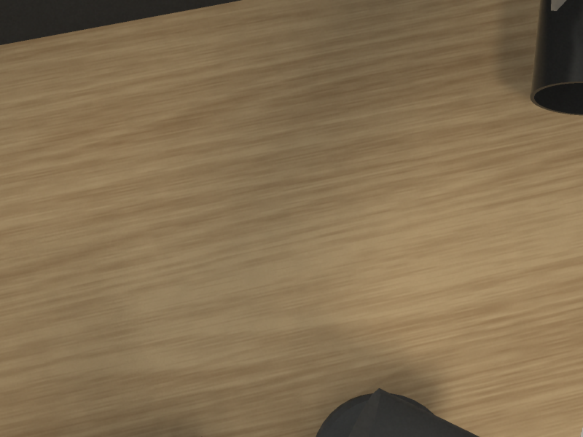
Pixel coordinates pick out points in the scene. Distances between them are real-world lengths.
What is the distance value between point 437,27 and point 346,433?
37.4 cm

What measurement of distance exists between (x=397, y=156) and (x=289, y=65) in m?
0.129

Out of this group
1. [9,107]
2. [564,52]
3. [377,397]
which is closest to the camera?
[377,397]

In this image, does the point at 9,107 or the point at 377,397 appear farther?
the point at 9,107

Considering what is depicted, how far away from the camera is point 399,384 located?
631 millimetres

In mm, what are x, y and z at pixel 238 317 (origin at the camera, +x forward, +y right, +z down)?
(638, -44, 83)

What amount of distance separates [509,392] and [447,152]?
0.213 metres

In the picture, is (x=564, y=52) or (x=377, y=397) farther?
(x=564, y=52)

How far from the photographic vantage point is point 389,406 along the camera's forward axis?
44.2 cm

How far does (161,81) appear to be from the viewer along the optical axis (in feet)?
2.242

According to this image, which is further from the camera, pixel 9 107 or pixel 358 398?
pixel 9 107

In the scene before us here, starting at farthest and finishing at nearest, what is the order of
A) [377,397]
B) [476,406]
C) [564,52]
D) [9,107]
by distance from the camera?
[9,107] > [476,406] > [564,52] > [377,397]

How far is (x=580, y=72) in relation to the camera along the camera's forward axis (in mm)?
551

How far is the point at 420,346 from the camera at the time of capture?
0.638m

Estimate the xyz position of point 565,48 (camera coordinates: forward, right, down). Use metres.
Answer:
(0.560, 0.202, -0.125)

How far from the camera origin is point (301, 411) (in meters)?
0.623

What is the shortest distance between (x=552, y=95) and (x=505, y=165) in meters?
0.080

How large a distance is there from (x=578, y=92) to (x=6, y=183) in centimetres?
48.7

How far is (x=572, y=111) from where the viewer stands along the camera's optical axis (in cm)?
62.2

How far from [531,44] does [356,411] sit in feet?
1.221

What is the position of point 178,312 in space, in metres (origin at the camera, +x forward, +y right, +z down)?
(0.638, -0.094, 0.078)

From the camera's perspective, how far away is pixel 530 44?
0.705 m

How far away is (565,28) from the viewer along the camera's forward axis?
1.850 feet
